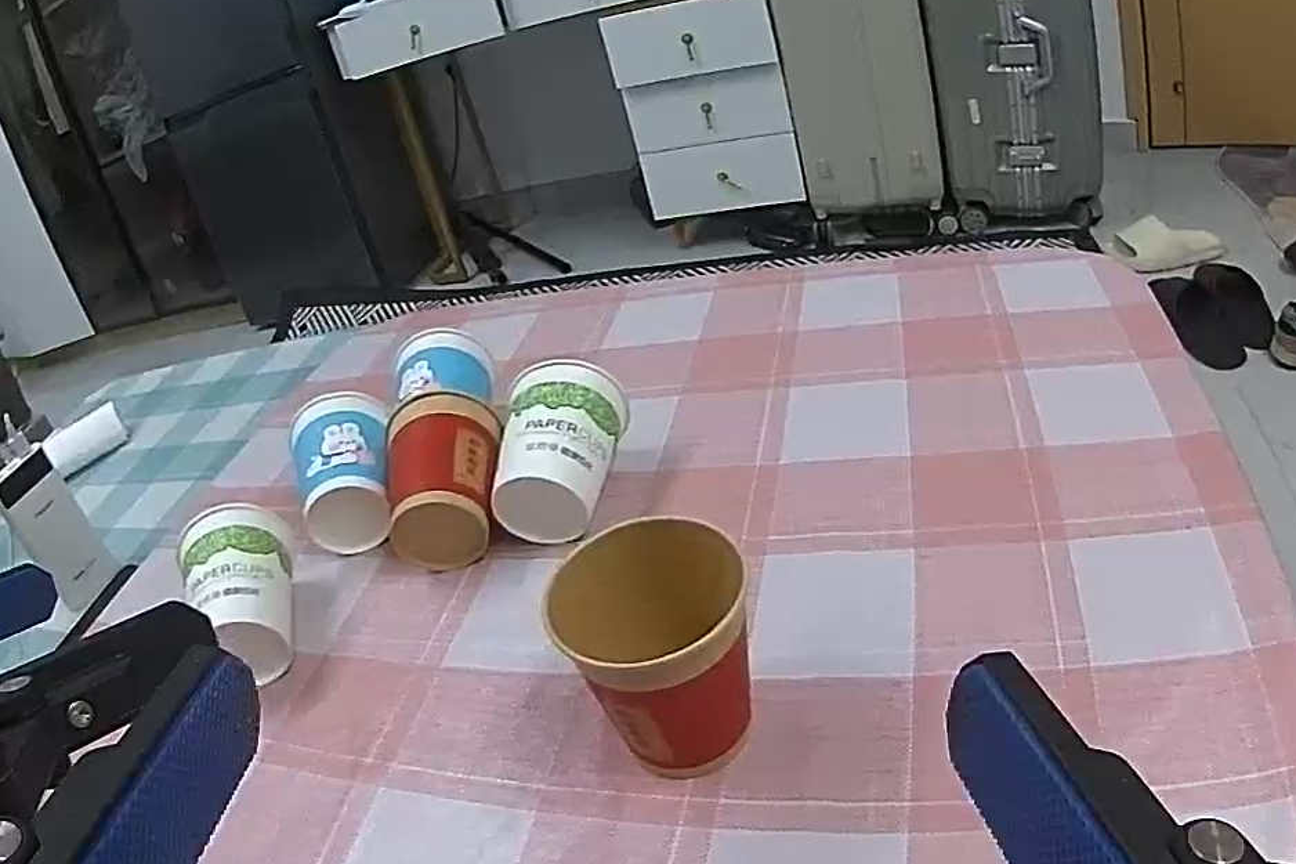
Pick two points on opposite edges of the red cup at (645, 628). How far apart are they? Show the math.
True span ≈ 9.8 cm
Edges: (641, 519), (651, 769)
Span in the image = √((651 - 641)² + (769 - 519)²) = 250 px
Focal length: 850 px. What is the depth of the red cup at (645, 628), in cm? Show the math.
Depth = focal length × true span / span in the image = 850 × 9.8 / 250 = 33.3 cm
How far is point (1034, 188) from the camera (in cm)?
154.4
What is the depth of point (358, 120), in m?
2.00
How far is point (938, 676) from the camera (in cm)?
32.0
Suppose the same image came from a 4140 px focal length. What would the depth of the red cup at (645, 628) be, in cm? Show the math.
Depth = focal length × true span / span in the image = 4140 × 9.8 / 250 = 162.3 cm
